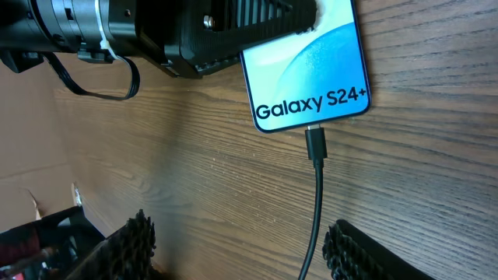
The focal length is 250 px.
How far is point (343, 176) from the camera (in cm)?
19.7
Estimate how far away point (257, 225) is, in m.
0.28
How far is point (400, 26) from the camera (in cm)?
15.1
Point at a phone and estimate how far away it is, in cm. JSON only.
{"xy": [305, 69], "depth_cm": 15.7}
